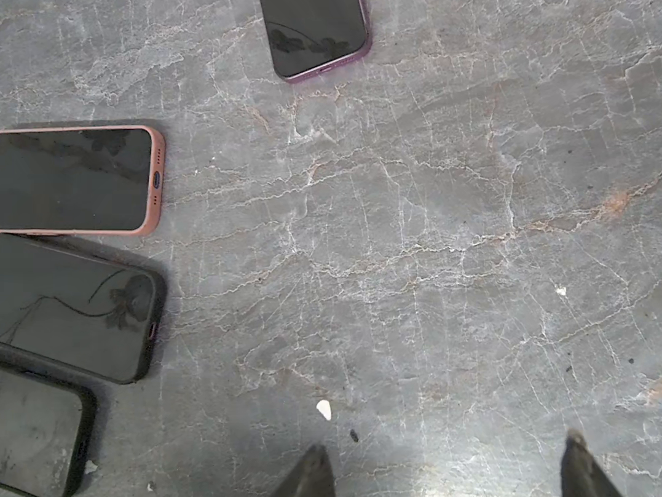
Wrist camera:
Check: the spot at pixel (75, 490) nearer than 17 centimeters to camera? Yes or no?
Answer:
no
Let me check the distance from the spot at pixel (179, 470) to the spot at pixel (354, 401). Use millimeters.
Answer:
roughly 133 millimeters
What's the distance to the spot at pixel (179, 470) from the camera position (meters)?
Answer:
Close to 0.321 meters.
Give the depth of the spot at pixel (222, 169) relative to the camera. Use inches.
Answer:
The camera is 12.8 inches from the spot at pixel (222, 169).
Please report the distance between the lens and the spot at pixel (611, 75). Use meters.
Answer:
Maybe 0.215 meters.
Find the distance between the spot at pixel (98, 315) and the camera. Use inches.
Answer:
13.7 inches.
